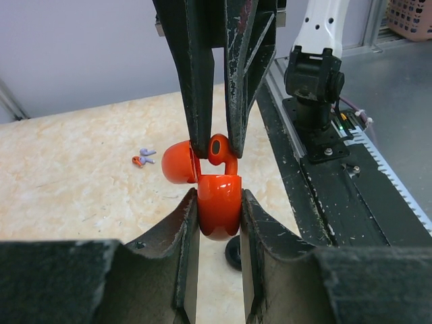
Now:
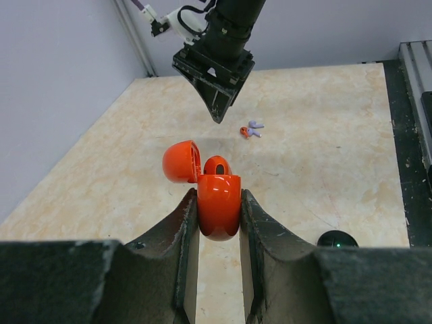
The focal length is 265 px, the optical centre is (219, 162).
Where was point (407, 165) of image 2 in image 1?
[284, 162]
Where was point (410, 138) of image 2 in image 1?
[281, 138]
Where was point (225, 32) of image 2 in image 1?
moved
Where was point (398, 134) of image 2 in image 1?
[272, 137]
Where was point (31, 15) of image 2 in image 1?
out of view
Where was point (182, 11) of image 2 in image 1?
moved
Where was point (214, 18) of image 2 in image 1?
moved
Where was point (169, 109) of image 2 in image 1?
[48, 153]
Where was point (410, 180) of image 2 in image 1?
[288, 174]
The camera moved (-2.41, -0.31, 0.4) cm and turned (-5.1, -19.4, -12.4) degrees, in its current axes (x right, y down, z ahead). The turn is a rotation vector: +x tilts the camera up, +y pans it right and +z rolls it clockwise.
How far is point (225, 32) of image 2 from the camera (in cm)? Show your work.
Match in image 1: it moved, so can't triangulate
Depth by eye ≈ 32.9 cm
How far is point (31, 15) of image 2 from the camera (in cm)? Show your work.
Match in image 1: out of view, so can't triangulate
Depth by eye ≈ 55.6 cm
